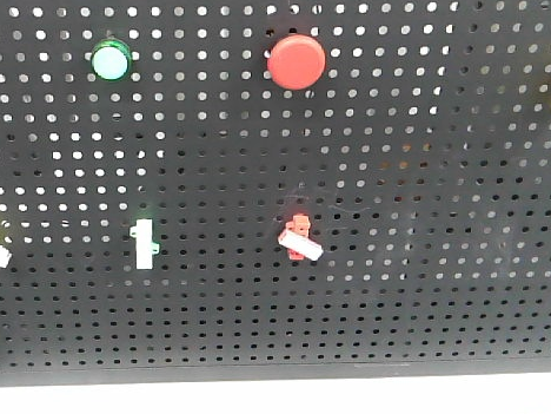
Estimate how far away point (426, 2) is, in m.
0.401
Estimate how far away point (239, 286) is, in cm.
50.3
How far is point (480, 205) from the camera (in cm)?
47.7
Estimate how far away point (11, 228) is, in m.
0.473
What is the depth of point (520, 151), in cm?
45.6
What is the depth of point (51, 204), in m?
0.458
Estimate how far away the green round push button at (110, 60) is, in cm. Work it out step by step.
Endpoints: (95, 74), (124, 45)
Actual size: about 2.8 cm
Size in pixels = sqrt((124 - 95)^2 + (74 - 45)^2) = 41 px
Focal length: about 580 px
Distance from the camera = focal length * actual size / size in pixels = 580 * 2.8 / 41 = 39.6 cm
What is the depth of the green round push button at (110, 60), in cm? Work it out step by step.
Endpoints: (96, 45), (125, 74)
Actual size: about 2.8 cm
Size in pixels = sqrt((125 - 96)^2 + (74 - 45)^2) = 41 px
Distance from the camera = focal length * actual size / size in pixels = 580 * 2.8 / 41 = 39.6 cm
